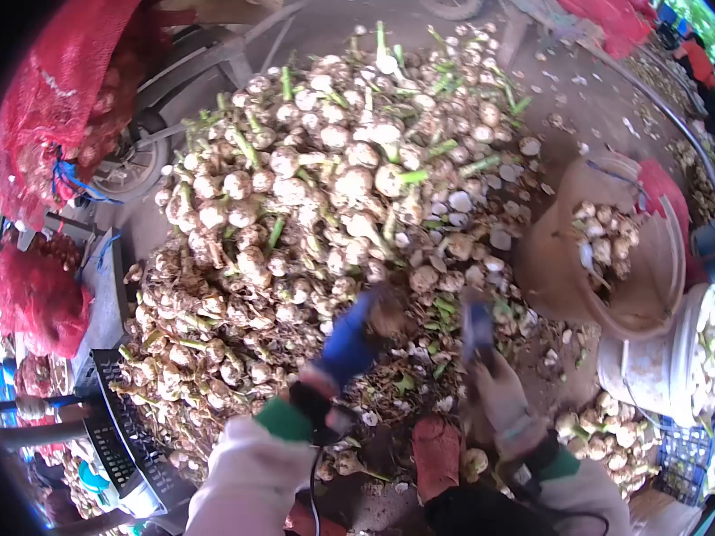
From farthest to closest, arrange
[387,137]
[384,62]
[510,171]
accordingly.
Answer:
[510,171]
[384,62]
[387,137]

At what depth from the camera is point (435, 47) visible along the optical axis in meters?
0.650

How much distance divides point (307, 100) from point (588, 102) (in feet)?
3.272

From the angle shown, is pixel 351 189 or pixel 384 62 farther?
pixel 384 62

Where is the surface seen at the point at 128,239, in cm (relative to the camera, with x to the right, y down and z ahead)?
(-84.0, -11.1, 73.9)

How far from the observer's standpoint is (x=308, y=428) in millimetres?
303

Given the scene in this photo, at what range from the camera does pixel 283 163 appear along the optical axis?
42.0 centimetres

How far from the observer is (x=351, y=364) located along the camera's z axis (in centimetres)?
35.6

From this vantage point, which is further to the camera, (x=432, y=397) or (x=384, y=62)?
(x=384, y=62)

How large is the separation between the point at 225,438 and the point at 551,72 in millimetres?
1373

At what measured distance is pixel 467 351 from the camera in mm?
392

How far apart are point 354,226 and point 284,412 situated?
339mm

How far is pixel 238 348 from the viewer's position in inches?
21.02

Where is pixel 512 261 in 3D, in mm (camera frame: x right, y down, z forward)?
(333, -17, 528)

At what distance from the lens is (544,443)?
0.241 meters

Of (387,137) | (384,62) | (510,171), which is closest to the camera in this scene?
(387,137)

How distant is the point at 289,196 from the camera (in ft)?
1.464

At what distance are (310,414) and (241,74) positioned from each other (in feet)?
2.339

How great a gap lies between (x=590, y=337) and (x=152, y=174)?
135.9 cm

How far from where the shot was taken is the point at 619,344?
0.351 meters

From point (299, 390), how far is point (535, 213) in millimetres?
609

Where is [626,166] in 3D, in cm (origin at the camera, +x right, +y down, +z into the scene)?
(42.8, -17.4, 25.9)
